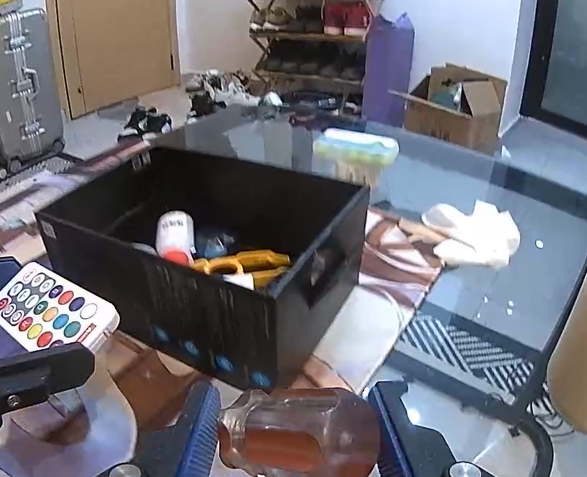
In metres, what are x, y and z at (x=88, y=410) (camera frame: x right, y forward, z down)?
(-0.111, 0.197, 0.090)

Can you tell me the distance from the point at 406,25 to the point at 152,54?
170.1 cm

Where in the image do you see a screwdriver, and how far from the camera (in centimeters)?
(301, 441), 9.5 centimeters

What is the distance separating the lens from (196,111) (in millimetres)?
1976

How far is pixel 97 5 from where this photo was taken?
2118mm

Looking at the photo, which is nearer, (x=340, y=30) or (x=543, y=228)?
(x=543, y=228)

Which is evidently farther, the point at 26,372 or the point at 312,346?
the point at 312,346

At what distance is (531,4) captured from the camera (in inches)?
68.25

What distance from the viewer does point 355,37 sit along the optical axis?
70.18 inches

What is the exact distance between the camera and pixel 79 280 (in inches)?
9.44

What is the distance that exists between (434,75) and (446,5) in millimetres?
414

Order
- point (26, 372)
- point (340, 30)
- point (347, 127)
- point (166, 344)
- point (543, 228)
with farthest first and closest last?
point (340, 30) → point (347, 127) → point (543, 228) → point (166, 344) → point (26, 372)

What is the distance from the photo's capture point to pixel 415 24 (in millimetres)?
1817

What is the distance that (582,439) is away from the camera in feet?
1.966

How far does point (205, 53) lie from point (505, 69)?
1.907 metres

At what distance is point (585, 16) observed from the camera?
1.761 meters

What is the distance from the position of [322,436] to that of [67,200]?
0.771ft

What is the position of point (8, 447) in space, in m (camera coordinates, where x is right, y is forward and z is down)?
(-0.154, 0.170, 0.106)
